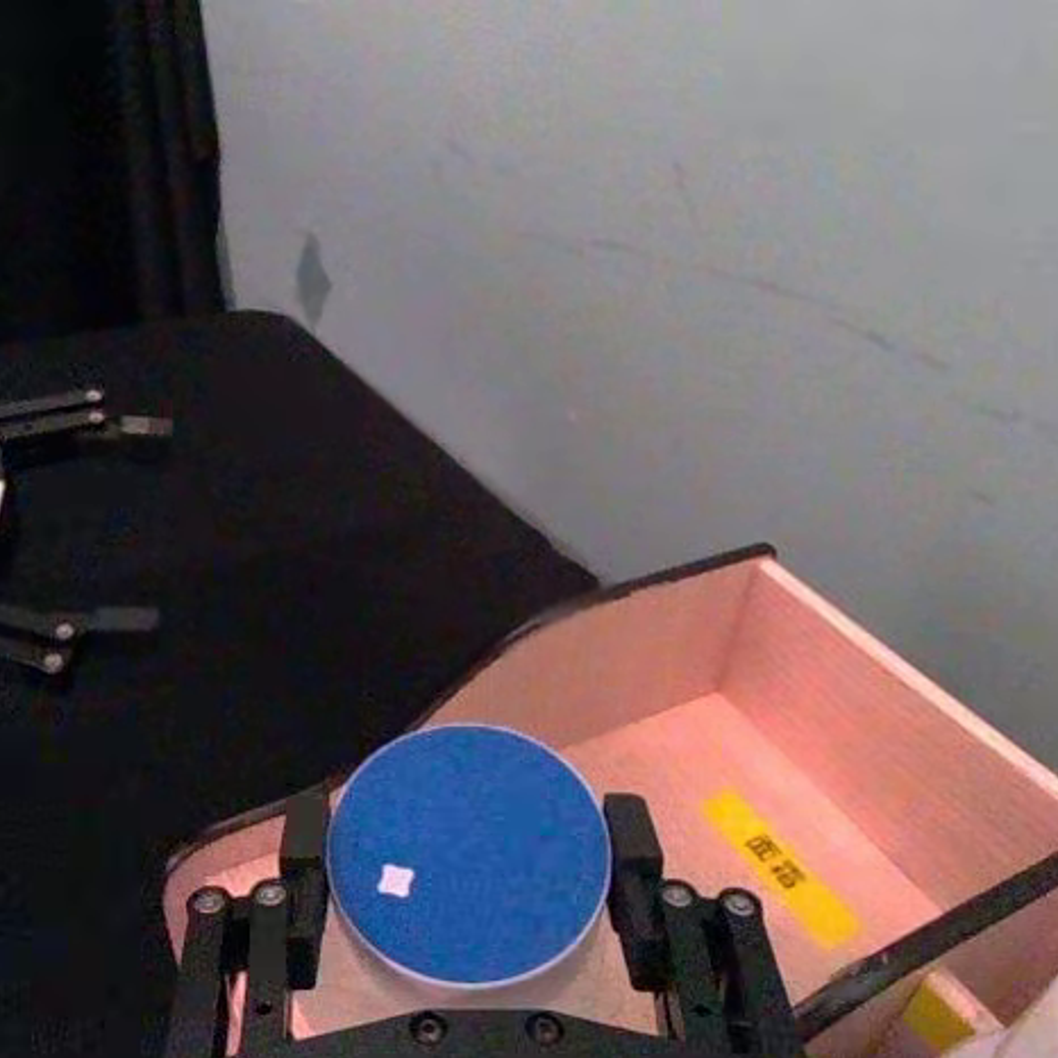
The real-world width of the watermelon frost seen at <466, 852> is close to 4.7 cm.
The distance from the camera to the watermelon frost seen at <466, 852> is 14.7 cm.
